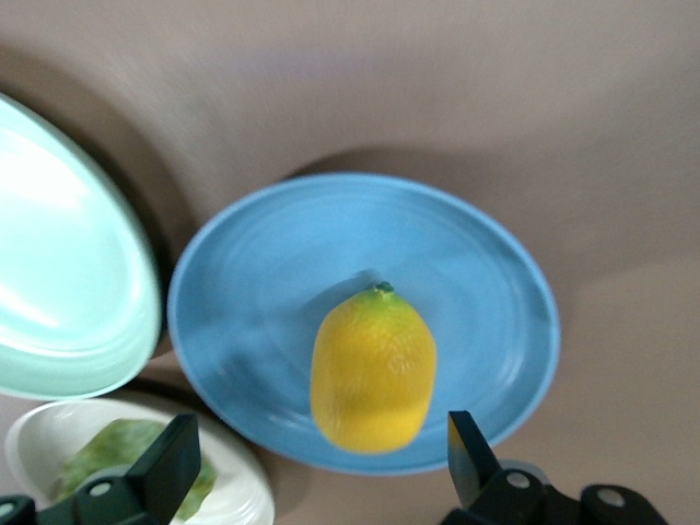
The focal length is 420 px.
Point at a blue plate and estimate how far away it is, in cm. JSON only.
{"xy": [275, 275], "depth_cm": 23.7}
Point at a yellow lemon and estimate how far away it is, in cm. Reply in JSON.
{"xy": [372, 366], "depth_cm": 18.8}
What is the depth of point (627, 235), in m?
0.209
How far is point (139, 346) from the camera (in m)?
0.270
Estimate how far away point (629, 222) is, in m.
0.205
